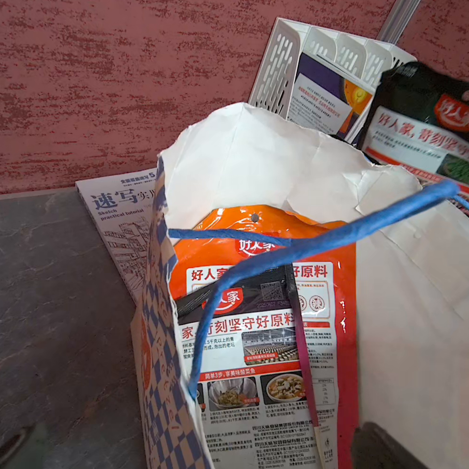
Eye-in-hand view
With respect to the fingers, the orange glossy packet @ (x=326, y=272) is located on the right.
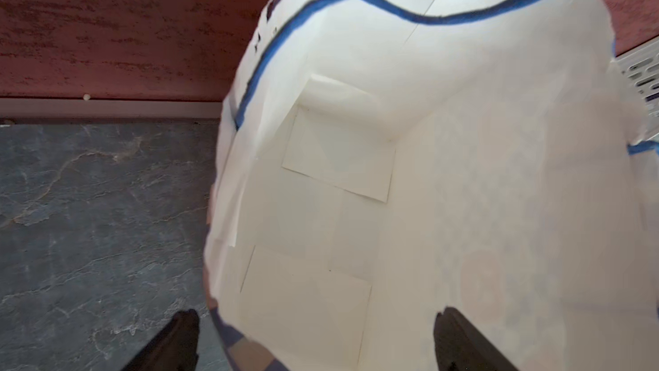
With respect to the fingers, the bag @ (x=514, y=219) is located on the right.
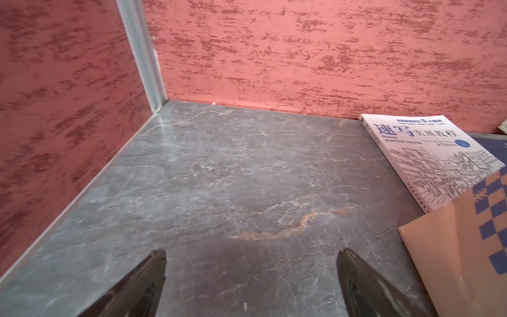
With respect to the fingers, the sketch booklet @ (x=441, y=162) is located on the right.
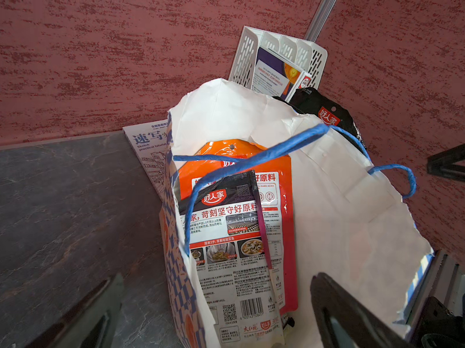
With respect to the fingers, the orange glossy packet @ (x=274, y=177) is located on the right.
